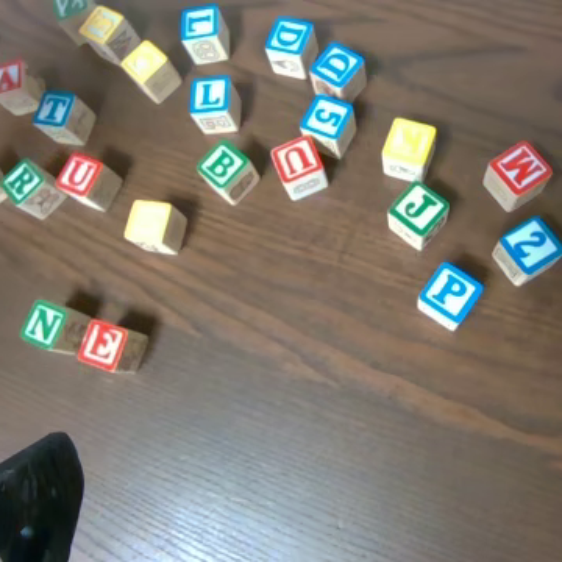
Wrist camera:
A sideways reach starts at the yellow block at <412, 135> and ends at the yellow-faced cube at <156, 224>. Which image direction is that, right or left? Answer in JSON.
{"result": "left"}
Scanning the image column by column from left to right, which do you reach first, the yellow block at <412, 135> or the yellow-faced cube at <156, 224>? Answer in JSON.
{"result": "the yellow-faced cube"}
